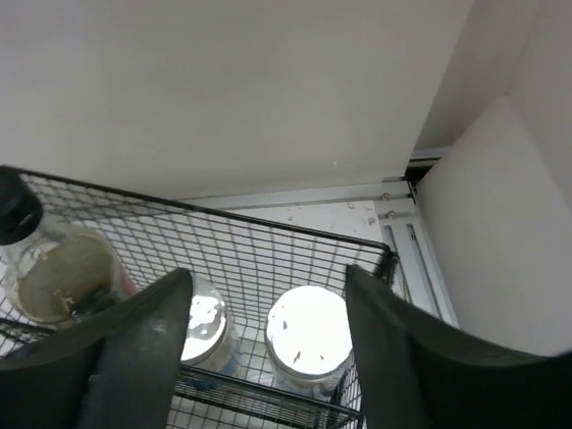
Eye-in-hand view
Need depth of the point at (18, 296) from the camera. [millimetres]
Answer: 233 millimetres
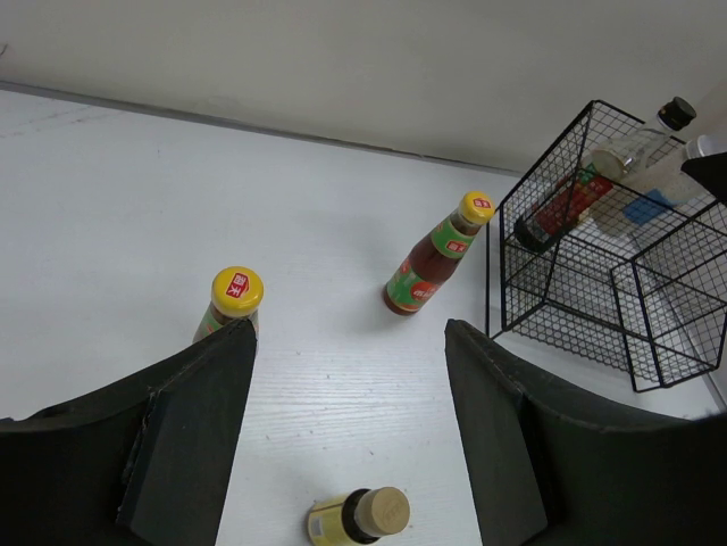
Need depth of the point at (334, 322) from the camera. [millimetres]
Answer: 514 millimetres
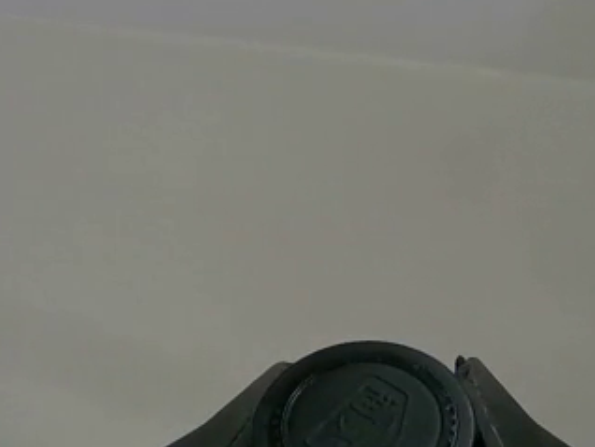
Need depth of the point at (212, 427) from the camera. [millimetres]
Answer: 108 millimetres
